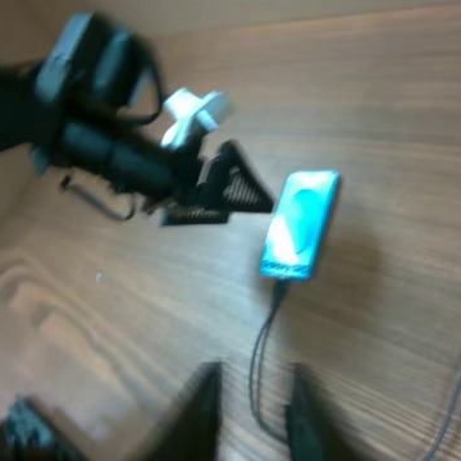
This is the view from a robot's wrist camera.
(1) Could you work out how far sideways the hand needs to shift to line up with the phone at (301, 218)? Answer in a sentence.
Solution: The left/right displacement of the phone at (301, 218) relative to the tool tip is 5.3 centimeters to the right.
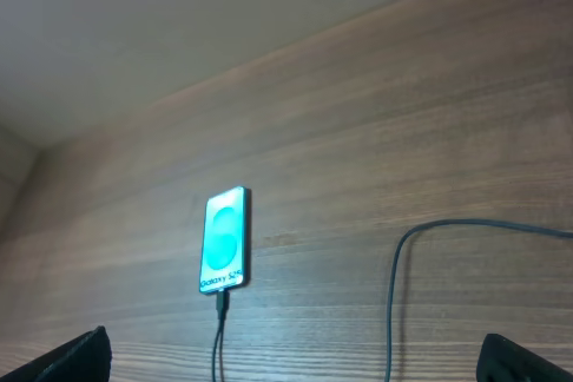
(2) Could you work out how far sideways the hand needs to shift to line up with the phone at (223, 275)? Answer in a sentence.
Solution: The left/right displacement of the phone at (223, 275) relative to the tool tip is 9.0 centimeters to the left.
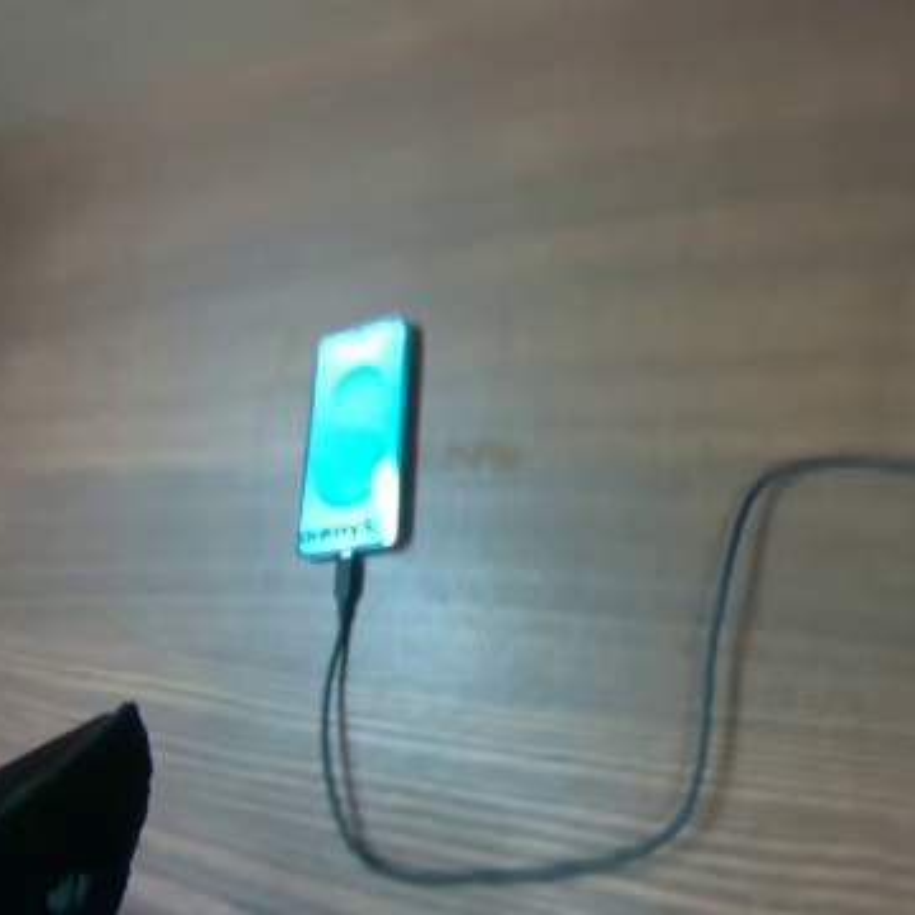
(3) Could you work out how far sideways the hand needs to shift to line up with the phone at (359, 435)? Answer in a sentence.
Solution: The left/right displacement of the phone at (359, 435) relative to the tool tip is 11.3 centimeters to the left.
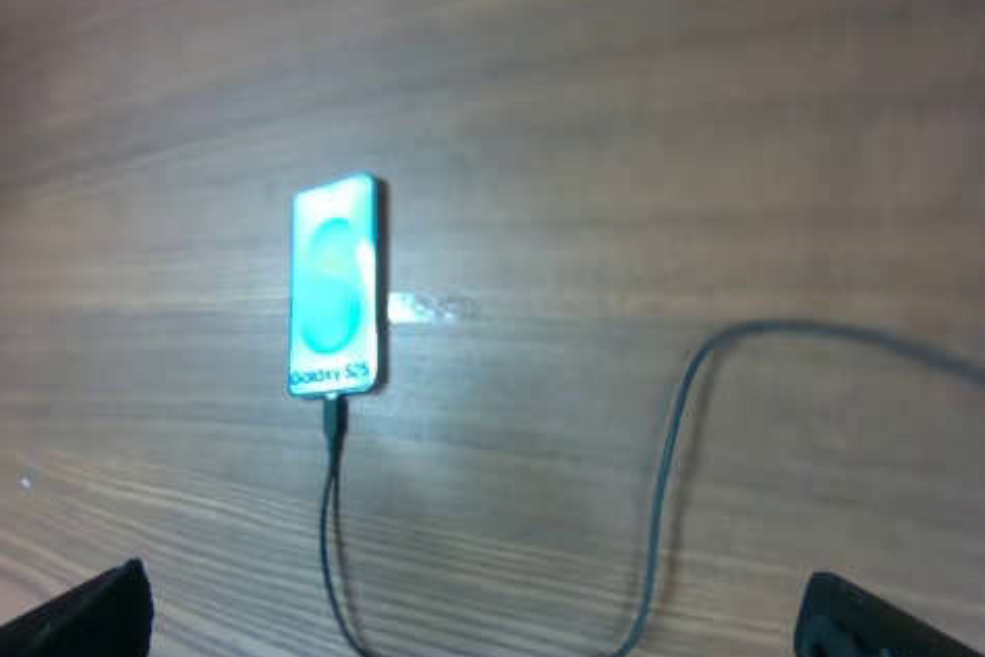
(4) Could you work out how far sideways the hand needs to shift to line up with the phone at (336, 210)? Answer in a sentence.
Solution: The left/right displacement of the phone at (336, 210) relative to the tool tip is 9.5 centimeters to the left.
